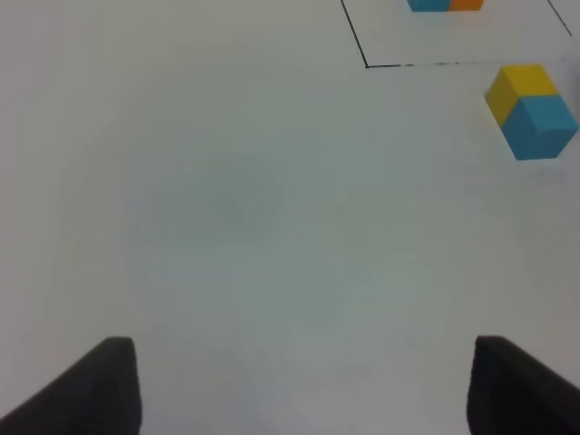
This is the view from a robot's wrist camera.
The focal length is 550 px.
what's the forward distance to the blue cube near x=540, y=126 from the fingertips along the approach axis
34.3 centimeters ahead.
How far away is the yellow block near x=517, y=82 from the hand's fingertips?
It measures 43.5 centimeters.
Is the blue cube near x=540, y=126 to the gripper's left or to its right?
The answer is right.
